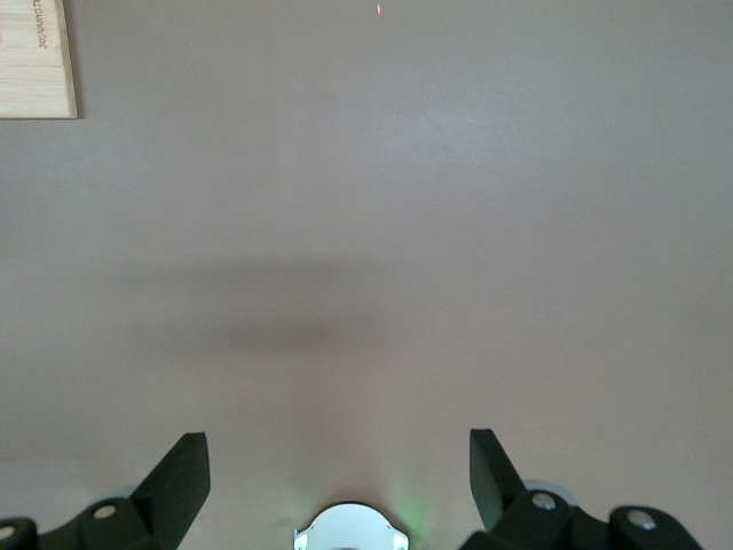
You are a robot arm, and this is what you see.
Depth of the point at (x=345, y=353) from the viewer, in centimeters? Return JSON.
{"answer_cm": 67.5}
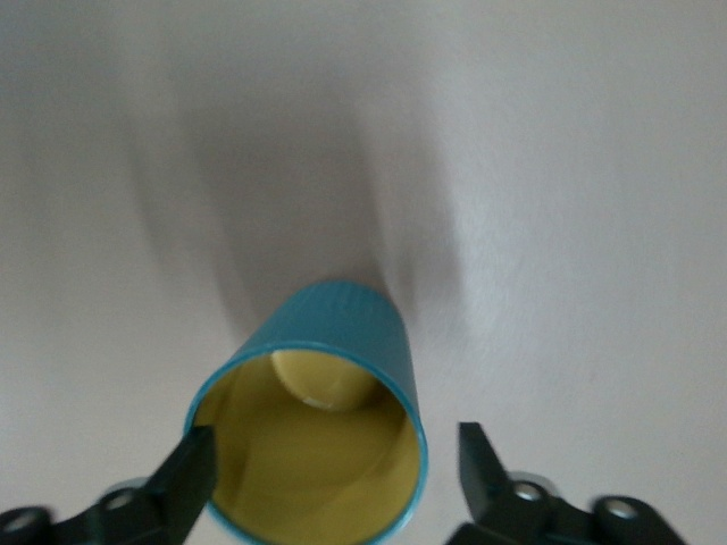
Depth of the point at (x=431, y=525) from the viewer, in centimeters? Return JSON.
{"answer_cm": 26.4}
